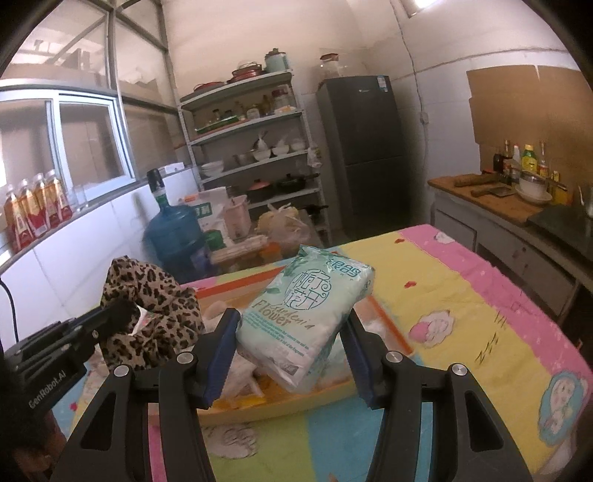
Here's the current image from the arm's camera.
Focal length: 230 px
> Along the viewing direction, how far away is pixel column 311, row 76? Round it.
approximately 67 inches
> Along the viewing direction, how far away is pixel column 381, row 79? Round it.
approximately 50 inches
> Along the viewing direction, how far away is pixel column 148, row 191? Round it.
approximately 40 inches
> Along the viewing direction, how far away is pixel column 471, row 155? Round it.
approximately 41 inches
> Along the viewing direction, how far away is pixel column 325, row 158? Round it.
approximately 79 inches
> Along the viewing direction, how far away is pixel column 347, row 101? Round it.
approximately 55 inches
